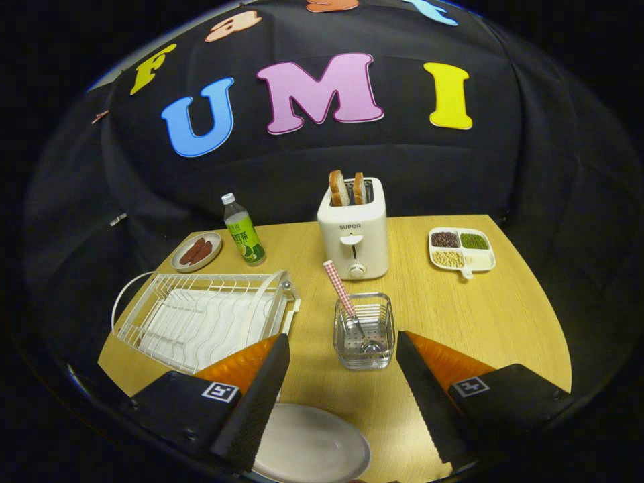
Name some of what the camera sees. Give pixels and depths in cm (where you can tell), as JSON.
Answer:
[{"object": "spoon", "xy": [346, 302], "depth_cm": 28.4}, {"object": "pale round plate", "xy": [311, 444]}, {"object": "green bottle", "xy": [243, 231], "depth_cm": 50.3}, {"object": "white toaster", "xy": [353, 231], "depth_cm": 36.5}, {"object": "clear basket", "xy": [365, 330]}, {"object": "white wire dish rack", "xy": [204, 318]}]

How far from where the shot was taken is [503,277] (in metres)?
0.338

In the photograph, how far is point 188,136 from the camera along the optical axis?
60.0 centimetres

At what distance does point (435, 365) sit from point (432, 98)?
74.3 cm

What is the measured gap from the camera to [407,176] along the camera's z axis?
656 mm

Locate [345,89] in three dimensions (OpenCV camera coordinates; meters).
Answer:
(0.051, -0.514, 0.493)

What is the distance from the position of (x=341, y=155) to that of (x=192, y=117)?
0.574 m

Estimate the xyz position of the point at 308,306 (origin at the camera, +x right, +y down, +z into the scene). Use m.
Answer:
(-0.028, 0.143, 0.408)

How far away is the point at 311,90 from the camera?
0.502 meters

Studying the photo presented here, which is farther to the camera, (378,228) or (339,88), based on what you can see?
(339,88)

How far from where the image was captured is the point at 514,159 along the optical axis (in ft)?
1.720

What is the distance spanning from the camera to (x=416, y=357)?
96 millimetres

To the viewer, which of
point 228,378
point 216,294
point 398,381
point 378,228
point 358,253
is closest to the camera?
point 228,378

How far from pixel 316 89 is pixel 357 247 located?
55.0 cm

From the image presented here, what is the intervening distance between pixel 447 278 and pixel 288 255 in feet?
1.297

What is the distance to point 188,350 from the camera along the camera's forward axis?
33.7cm

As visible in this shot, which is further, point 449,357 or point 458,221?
point 458,221

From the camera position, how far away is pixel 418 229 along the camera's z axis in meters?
0.559
